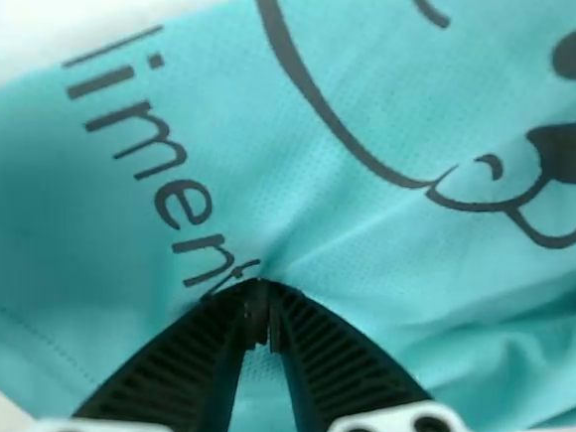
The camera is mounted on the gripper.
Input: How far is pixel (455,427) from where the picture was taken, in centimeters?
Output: 7.4 cm.
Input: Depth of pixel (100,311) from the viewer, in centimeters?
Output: 12.3 cm.
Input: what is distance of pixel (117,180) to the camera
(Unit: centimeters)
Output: 10.5 cm.
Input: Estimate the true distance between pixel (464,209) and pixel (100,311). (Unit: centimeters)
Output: 10.2 cm.
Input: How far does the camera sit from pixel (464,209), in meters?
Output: 0.120 m.
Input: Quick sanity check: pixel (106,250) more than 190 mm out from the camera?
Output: No.
